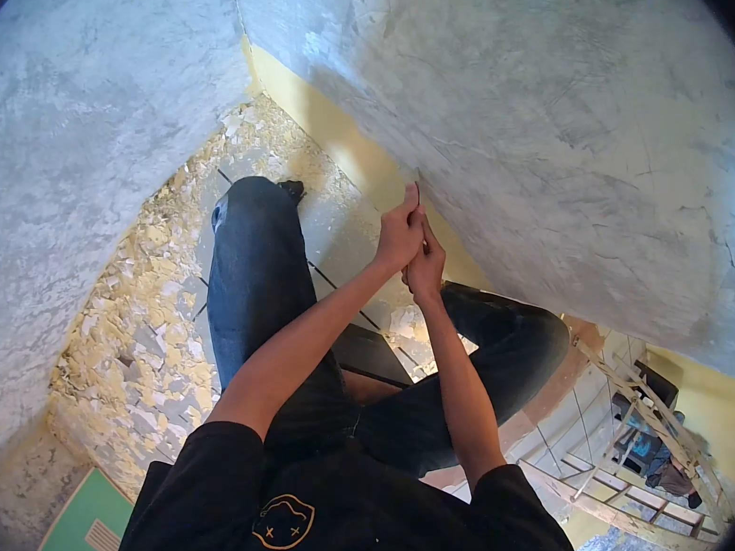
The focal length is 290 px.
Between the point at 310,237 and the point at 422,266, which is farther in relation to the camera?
the point at 310,237

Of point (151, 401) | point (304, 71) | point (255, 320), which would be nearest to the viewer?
point (255, 320)

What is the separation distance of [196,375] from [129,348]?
296mm

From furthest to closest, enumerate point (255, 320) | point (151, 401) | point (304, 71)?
point (151, 401) → point (304, 71) → point (255, 320)

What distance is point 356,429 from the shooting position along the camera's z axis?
1.380ft

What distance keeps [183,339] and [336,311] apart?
2.410ft

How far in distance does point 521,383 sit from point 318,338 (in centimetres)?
35.2

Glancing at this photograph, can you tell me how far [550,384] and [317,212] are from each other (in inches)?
48.11

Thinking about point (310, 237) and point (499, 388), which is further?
point (310, 237)

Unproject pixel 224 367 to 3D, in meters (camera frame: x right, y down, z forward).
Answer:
(-0.191, 0.124, 0.343)

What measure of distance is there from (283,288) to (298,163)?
60.5 centimetres

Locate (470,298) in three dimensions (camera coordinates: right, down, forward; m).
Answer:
(0.261, 0.057, 0.701)

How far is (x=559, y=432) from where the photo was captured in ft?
3.726

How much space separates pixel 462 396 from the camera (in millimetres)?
385

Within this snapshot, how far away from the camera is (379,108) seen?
384mm

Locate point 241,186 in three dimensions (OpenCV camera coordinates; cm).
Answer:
(-15.0, -10.8, 31.5)

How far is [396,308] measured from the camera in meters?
0.932

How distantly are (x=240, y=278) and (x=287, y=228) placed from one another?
0.081 meters

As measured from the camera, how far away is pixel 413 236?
1.398 feet

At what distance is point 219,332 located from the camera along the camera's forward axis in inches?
13.14

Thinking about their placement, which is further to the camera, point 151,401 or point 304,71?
point 151,401

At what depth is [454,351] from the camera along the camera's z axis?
1.377 ft

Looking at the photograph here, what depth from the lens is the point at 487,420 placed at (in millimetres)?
371
